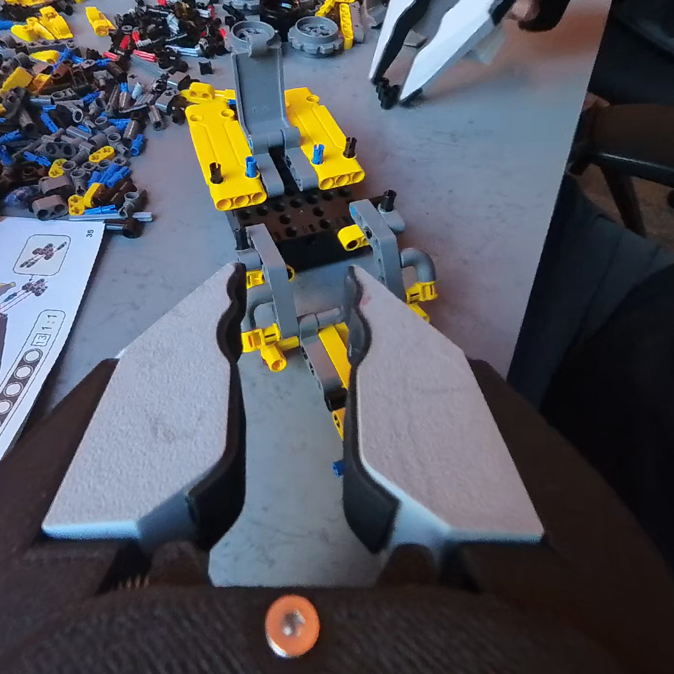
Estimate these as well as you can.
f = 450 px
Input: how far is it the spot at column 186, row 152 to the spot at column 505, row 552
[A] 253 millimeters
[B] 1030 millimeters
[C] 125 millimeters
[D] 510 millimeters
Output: A
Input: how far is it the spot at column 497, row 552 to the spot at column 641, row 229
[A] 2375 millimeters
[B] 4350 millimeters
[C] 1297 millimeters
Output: C
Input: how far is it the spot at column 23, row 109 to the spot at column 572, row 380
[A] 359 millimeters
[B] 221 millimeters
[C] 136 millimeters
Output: A
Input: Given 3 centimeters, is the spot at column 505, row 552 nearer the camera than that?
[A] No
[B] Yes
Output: A
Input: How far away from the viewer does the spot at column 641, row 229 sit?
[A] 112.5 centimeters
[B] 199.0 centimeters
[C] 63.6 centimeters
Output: A
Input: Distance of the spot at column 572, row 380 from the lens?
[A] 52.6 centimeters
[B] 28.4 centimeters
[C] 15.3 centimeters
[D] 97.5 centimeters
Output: B
